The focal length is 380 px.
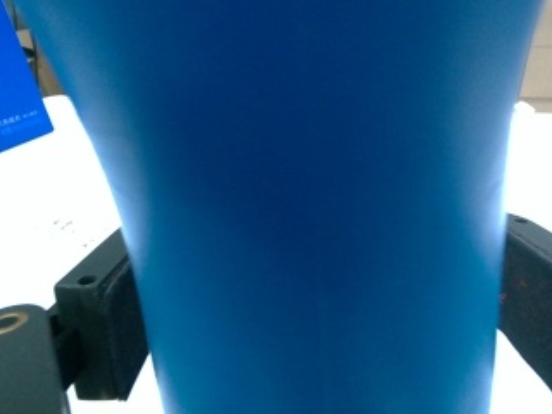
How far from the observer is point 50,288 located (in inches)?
8.08

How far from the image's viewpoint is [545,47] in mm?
1731

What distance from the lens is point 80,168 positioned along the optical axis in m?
0.35

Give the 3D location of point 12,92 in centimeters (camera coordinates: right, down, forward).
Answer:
(-29.0, -12.7, 41.9)

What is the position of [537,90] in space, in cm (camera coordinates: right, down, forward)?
(131.2, -58.5, 182.8)

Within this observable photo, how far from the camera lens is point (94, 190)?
0.31m

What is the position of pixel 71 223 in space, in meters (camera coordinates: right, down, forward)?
(-0.142, 0.011, 0.264)

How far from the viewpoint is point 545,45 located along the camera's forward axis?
5.671 feet

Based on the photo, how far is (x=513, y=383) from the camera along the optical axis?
0.431 feet

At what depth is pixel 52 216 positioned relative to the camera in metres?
0.28

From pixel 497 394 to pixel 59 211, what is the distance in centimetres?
29.2

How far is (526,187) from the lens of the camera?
243 millimetres

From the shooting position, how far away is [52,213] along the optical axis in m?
0.28
